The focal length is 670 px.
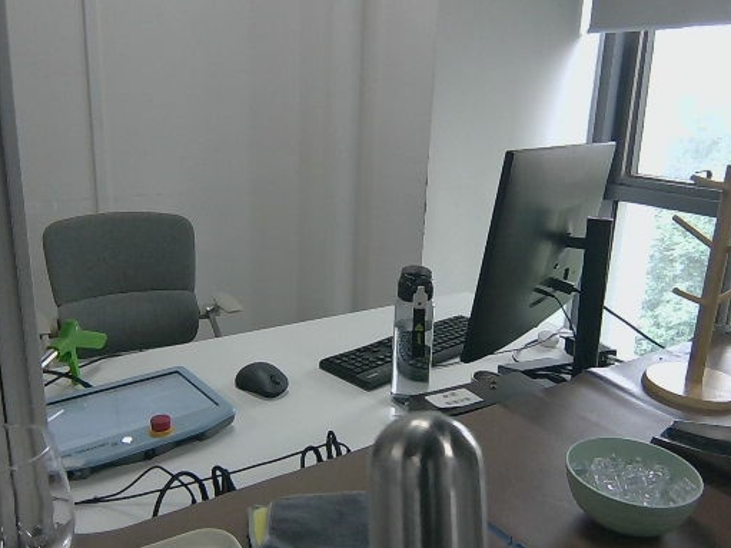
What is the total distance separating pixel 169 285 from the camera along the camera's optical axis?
2.190m

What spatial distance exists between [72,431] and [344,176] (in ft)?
6.045

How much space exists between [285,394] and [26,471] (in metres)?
0.786

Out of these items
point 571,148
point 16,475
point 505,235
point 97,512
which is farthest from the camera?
point 571,148

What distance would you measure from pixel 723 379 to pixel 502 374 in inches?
14.48

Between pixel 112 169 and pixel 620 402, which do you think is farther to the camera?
pixel 112 169

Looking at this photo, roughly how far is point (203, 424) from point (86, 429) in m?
0.169

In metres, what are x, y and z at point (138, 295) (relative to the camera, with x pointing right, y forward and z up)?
(-0.723, 2.136, -0.069)

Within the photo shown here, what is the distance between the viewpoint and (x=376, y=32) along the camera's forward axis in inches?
97.15

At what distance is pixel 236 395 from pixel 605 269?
0.670m

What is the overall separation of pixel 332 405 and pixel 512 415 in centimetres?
35.5

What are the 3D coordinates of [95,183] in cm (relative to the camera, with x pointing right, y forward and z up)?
(-96.6, 241.4, 32.2)

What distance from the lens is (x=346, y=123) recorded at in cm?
264.1

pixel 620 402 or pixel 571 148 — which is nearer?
pixel 620 402

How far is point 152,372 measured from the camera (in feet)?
3.856

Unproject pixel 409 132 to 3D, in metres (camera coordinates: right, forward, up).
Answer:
(0.161, 2.411, 0.511)

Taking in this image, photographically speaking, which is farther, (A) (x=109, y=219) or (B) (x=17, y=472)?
(A) (x=109, y=219)

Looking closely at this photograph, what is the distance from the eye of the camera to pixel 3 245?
0.517 meters

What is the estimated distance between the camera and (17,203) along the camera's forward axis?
514 millimetres

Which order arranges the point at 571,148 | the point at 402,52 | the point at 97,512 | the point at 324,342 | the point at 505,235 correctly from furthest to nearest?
the point at 402,52 → the point at 324,342 → the point at 571,148 → the point at 505,235 → the point at 97,512

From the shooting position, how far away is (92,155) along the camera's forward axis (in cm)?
239.0

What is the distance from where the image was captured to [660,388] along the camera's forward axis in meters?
0.987

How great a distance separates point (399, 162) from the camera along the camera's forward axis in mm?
2468
